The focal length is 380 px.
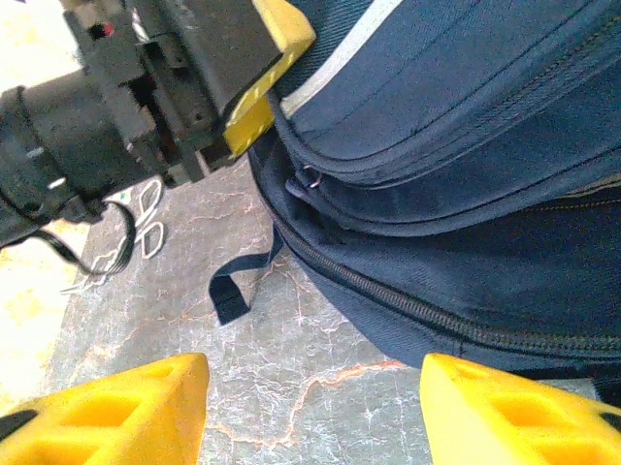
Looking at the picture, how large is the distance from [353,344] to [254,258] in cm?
11.7

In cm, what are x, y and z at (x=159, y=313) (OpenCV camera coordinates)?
(-16.2, 8.8, 39.4)

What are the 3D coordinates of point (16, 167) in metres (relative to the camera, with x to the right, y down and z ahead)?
(-0.119, -0.025, 0.150)

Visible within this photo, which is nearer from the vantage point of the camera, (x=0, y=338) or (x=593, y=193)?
(x=593, y=193)

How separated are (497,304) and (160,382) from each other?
14.2cm

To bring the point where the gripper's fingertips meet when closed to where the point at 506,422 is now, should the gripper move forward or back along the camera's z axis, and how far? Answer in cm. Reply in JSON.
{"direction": "back", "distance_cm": 3.2}

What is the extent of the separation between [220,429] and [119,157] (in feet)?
0.74

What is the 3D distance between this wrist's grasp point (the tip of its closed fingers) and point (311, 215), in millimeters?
125

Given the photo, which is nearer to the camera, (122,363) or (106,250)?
(122,363)

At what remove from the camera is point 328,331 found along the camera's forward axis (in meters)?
0.25

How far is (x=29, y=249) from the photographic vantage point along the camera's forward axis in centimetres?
59.6

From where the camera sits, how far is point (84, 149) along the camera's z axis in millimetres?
158

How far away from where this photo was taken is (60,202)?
0.17m

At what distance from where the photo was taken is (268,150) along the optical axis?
0.22m

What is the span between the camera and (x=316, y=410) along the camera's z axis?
0.24m

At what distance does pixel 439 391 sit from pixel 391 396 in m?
0.14

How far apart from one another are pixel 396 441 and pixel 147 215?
15.49 inches

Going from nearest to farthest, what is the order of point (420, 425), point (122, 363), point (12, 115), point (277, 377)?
point (12, 115), point (420, 425), point (277, 377), point (122, 363)

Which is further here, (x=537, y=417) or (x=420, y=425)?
(x=420, y=425)

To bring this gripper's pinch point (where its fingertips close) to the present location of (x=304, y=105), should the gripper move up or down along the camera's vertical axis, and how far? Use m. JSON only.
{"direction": "up", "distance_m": 0.090}

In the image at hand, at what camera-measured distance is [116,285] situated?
1.569 ft

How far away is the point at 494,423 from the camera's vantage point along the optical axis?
61 millimetres

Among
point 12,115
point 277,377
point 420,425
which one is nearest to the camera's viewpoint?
point 12,115

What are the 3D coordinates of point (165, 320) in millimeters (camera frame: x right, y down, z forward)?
(-151, 92, 384)

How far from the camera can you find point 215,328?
0.33 meters

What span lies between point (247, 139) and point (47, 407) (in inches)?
6.41

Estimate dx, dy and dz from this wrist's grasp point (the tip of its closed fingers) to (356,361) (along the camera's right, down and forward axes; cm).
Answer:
(2.5, 4.6, 13.8)
